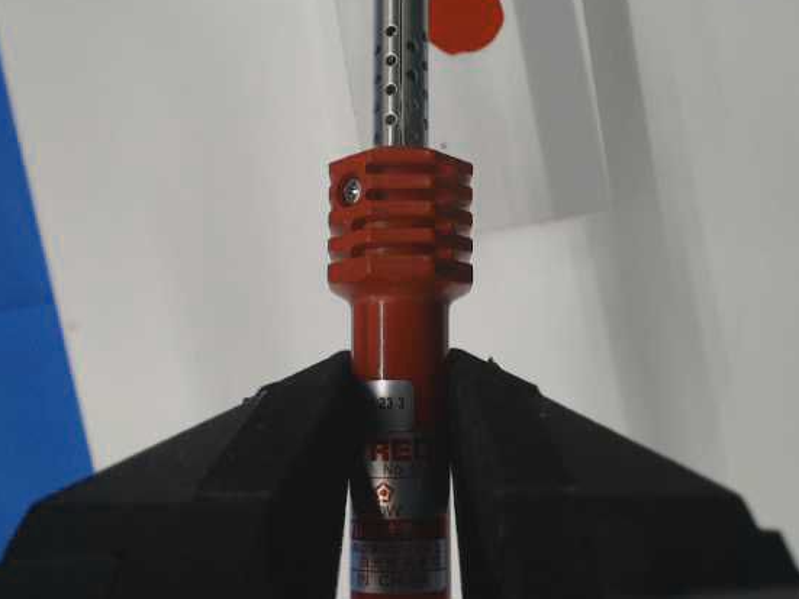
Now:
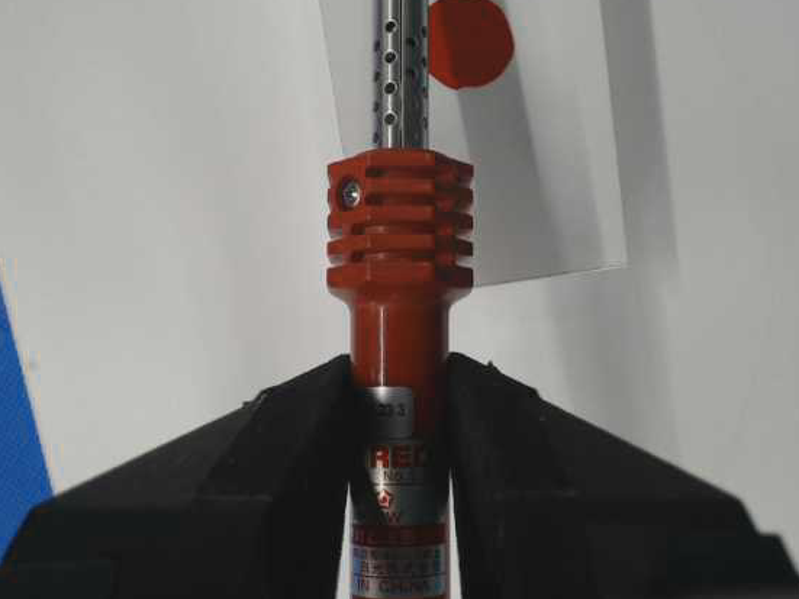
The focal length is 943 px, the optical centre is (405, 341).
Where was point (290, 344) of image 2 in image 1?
[308, 303]
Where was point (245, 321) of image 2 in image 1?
[267, 282]
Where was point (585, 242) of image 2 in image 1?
[573, 192]
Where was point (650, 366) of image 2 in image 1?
[640, 316]
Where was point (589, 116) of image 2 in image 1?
[573, 79]
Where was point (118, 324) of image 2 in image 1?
[151, 288]
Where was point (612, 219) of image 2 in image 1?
[597, 171]
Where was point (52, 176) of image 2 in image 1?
[94, 154]
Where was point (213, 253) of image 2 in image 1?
[238, 220]
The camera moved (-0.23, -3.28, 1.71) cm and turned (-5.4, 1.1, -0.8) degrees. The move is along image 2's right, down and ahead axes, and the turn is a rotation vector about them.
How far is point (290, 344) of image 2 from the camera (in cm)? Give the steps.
Same point in image 1: (308, 303)
Lens distortion: small
Corrected for the turn = (308, 303) rotated by (5.4, -1.1, 0.8) degrees = (290, 212)
Disparity in y = 212 - 344 = -132 px
Pixels from centre = 212 - 341 = -129 px
Depth = (focal length × move down - pixels from centre × move ahead) / disparity = (943 × (-3.28) - (-129) × 1.71) / (-132) = (-3093.04 - (-220.59)) / (-132) = -2872.45 / (-132) = 21.8 cm
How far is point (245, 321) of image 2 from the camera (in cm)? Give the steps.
Same point in image 1: (267, 282)
Lens distortion: small
Corrected for the turn = (267, 282) rotated by (5.4, -1.1, 0.8) degrees = (248, 190)
Disparity in y = 190 - 321 = -131 px
Pixels from centre = 190 - 341 = -151 px
Depth = (focal length × move down - pixels from centre × move ahead) / disparity = (943 × (-3.28) - (-151) × 1.71) / (-131) = (-3093.04 - (-258.21)) / (-131) = -2834.83 / (-131) = 21.6 cm
